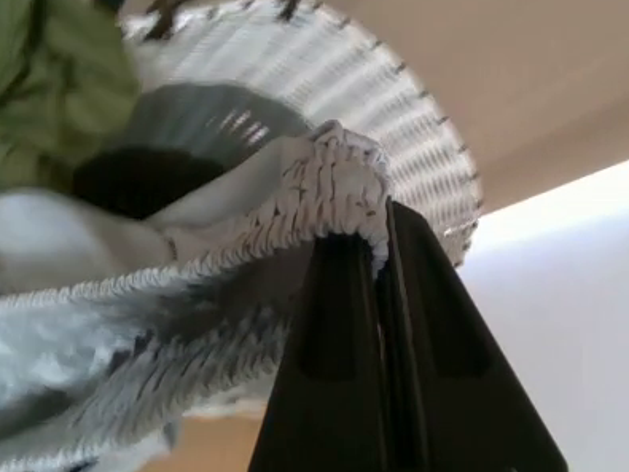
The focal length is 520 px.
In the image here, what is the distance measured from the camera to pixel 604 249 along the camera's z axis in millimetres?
787

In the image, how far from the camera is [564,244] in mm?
848

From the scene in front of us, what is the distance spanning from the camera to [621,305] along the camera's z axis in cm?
74.2

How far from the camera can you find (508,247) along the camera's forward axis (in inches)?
37.01

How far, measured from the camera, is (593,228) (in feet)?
2.667

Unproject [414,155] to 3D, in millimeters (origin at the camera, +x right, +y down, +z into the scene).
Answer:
(115, -92, 591)

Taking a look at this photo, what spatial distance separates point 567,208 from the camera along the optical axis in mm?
861

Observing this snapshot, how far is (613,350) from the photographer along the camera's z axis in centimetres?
72.9

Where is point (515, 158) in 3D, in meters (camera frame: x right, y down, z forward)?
(0.337, -0.129, 0.857)

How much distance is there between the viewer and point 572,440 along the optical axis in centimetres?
73.3

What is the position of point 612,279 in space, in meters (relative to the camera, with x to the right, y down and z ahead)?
(0.450, 0.066, 0.764)

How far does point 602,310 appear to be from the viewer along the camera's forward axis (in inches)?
29.97
